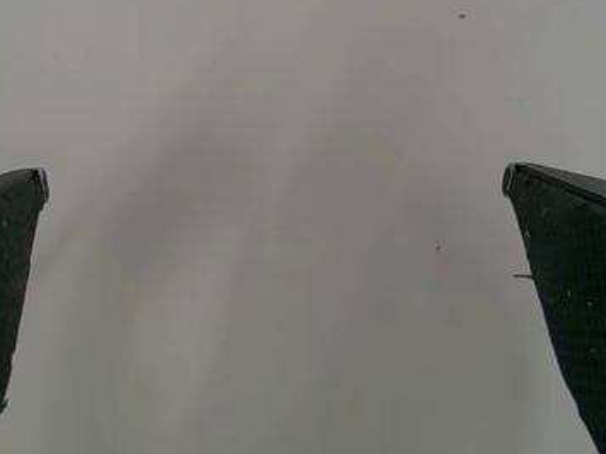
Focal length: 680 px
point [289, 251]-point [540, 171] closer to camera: point [540, 171]
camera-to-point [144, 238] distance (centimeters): 16.9
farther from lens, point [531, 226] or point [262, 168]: point [262, 168]
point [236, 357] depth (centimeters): 15.3
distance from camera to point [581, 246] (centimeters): 8.5
